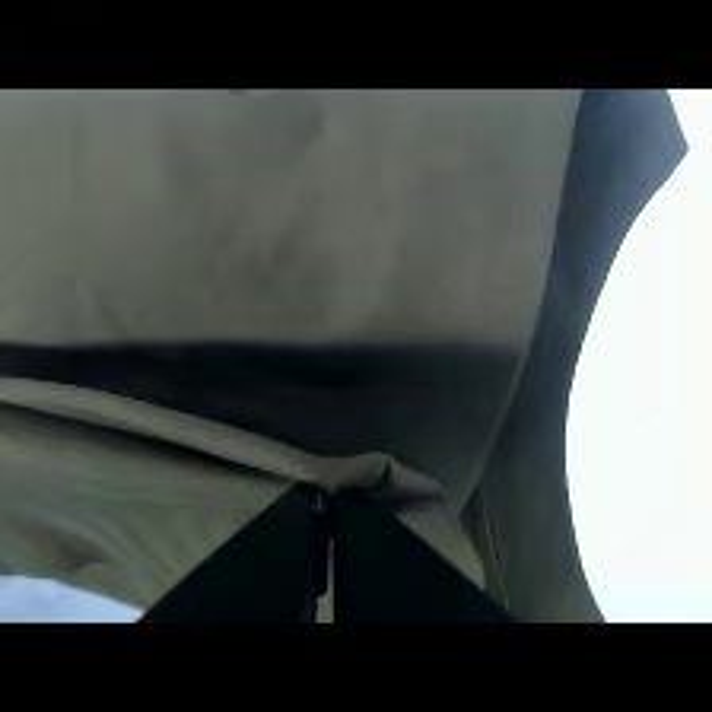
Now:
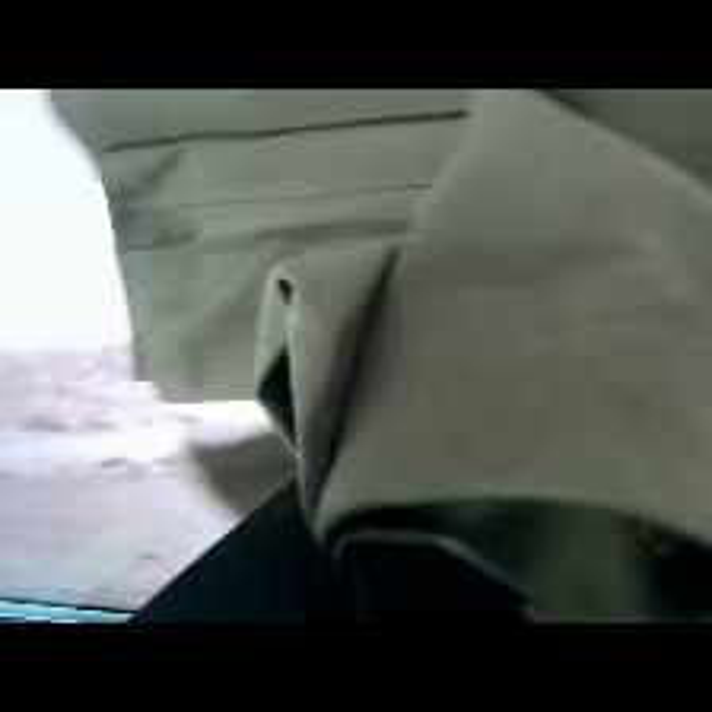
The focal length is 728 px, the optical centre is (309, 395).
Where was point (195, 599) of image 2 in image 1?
on the gripper
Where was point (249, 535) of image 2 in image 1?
on the gripper
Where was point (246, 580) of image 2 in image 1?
on the gripper
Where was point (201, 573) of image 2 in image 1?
on the gripper
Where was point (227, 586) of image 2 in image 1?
on the gripper
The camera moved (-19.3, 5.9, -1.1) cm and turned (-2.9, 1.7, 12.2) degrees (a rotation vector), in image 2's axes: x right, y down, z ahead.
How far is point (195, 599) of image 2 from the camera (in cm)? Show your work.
In image 1: it moves with the camera, so can't triangulate
Depth by eye ≈ 10.5 cm
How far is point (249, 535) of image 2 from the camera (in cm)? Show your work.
In image 1: it moves with the camera, so can't triangulate
Depth by eye ≈ 12.6 cm
